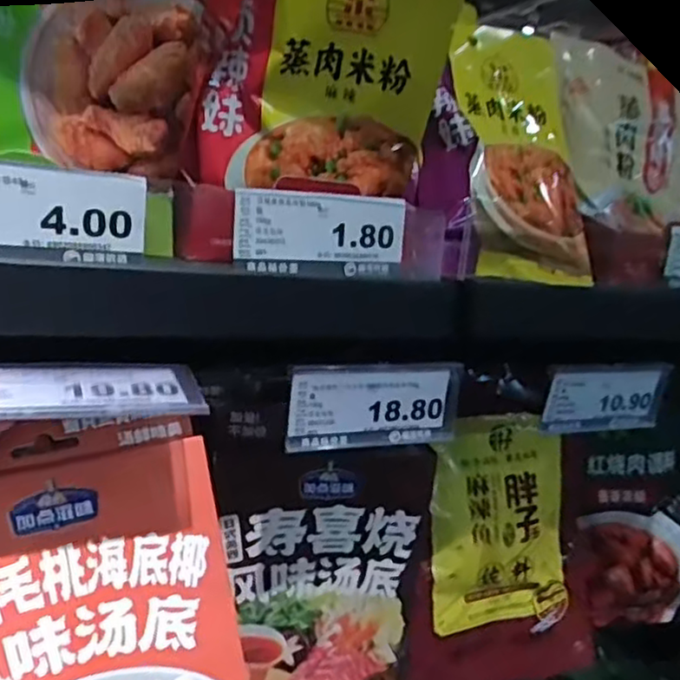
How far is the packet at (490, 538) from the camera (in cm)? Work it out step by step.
Edges: (491, 415), (500, 621)
True size ≈ 16.1 cm
Size in the image = √((500 - 491)² + (621 - 415)²) = 206 px
Focal length ≈ 680 px
Distance from the camera = focal length · true size / size in the image = 680 · 16.1 / 206 = 53.1 cm
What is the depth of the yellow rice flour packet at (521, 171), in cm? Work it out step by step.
Edges: (503, 29), (534, 281)
True size ≈ 16.3 cm
Size in the image = √((534 - 503)² + (281 - 29)²) = 254 px
Distance from the camera = focal length · true size / size in the image = 680 · 16.3 / 254 = 43.6 cm
